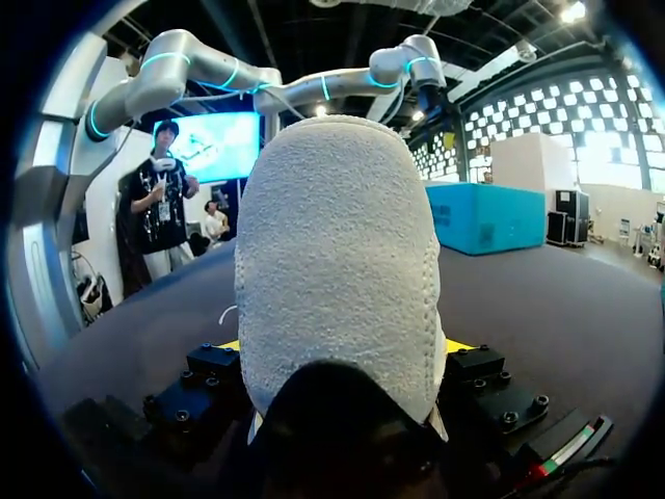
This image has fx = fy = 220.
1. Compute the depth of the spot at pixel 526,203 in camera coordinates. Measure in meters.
0.372 meters
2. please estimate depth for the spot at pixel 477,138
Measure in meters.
4.826 meters
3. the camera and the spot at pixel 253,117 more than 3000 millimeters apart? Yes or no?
no
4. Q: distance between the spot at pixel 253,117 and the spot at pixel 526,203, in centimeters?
207.9 centimeters
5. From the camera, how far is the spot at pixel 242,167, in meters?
1.632 meters
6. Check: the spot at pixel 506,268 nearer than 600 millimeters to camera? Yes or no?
yes
